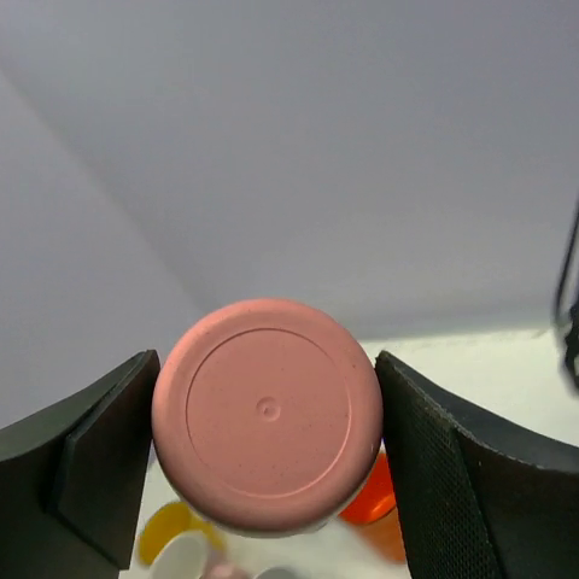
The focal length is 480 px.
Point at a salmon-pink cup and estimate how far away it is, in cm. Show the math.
Location: (267, 416)
Opposite edges: (267, 299), (267, 534)
Apparent span = 534 - 299 = 235 px
Real span ≈ 5.5 cm
Distance from the camera = focal length × real span / apparent span = 480 × 5.5 / 235 = 11.2 cm
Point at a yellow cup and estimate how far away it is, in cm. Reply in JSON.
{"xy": [173, 519], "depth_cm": 64.1}
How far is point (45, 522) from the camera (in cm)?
7.3
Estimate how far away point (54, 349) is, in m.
0.869
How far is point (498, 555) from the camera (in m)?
0.069
